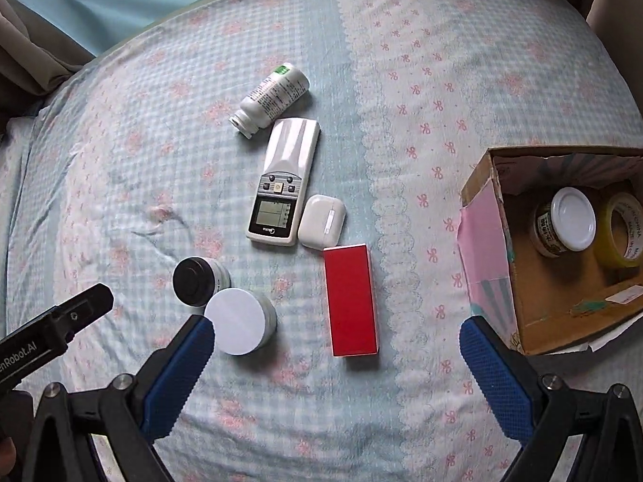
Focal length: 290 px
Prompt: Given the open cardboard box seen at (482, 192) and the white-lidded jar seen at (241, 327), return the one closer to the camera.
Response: The open cardboard box

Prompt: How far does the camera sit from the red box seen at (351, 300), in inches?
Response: Around 10 inches

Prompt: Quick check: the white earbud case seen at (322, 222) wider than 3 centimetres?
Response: Yes

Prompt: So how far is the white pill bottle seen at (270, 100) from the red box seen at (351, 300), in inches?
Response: Around 10 inches

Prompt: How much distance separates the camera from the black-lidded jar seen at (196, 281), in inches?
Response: Around 11 inches

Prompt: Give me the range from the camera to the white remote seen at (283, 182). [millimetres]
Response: Around 323 millimetres

